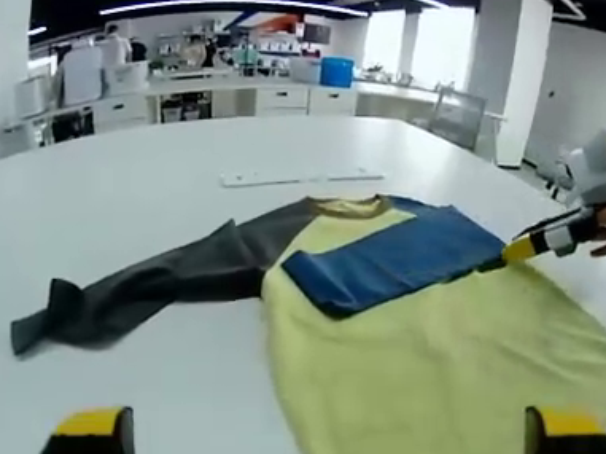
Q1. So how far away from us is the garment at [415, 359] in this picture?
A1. 24 cm

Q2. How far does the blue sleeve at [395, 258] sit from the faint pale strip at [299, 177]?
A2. 28 cm

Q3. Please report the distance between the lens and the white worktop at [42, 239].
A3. 39 cm

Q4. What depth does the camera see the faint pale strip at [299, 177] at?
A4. 59 cm

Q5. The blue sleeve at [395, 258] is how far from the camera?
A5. 36 cm

